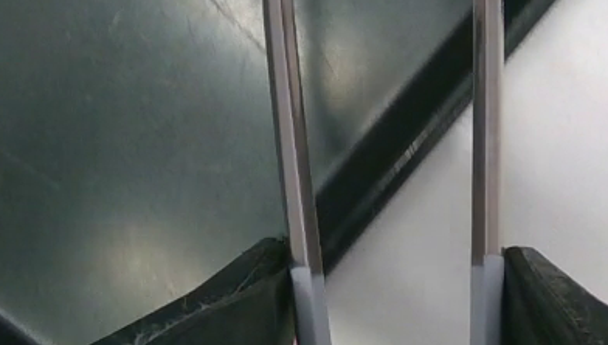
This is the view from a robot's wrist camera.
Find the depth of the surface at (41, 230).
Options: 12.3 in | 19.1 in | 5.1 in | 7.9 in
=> 7.9 in
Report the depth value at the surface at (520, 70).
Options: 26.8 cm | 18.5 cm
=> 18.5 cm
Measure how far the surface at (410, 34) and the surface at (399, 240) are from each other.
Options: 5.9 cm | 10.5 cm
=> 5.9 cm
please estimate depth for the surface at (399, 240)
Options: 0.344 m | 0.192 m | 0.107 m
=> 0.192 m
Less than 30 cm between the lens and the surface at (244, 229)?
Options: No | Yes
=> Yes
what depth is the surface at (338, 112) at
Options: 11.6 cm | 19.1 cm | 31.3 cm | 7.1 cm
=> 19.1 cm
